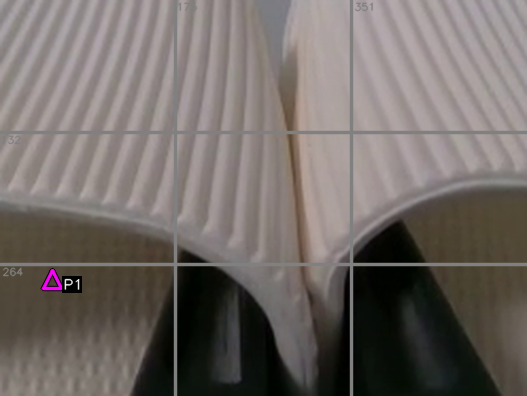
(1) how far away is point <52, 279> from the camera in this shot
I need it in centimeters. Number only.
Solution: 13.2
